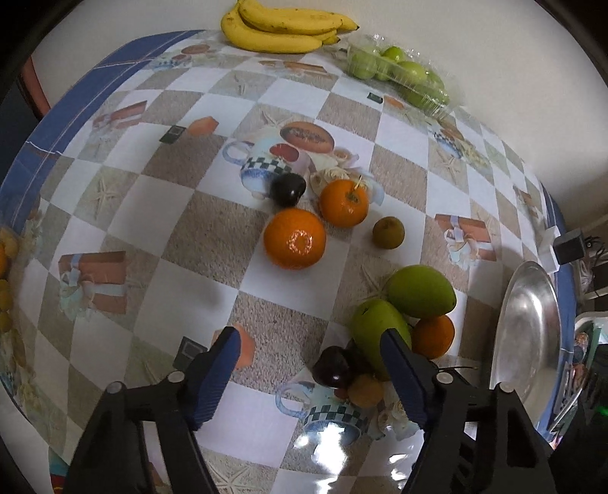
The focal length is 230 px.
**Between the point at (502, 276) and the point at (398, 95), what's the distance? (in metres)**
0.288m

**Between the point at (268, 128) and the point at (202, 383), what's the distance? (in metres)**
0.216m

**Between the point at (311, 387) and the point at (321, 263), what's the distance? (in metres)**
0.090m

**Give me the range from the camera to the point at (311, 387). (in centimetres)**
14.9cm

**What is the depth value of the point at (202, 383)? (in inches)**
2.7in

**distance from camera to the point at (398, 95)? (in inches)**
10.1in

